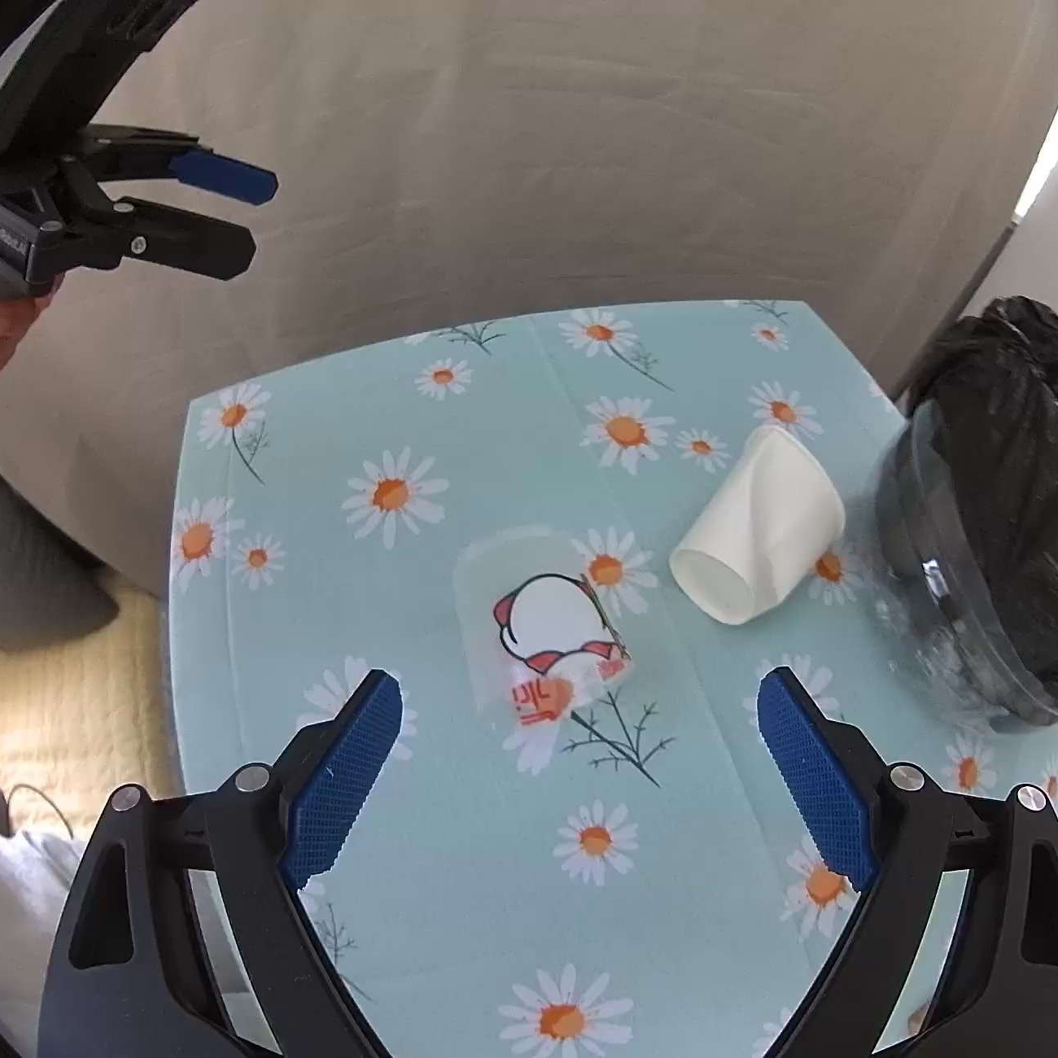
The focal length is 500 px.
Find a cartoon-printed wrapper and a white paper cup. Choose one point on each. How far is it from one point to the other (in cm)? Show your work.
Cartoon-printed wrapper: at (544, 652), depth ≈ 18.2 cm
White paper cup: at (776, 512), depth ≈ 24.6 cm
Offset across the image ≈ 12.9 cm
Depth offset = 24.6 − 18.2 = 6.4 cm
Straight-line distance = √(offset across the image² + depth offset²) = √(12.9² + 6.4²) = 14.4 cm
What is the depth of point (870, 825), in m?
0.062
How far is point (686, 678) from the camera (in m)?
0.251
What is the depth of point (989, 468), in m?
0.162
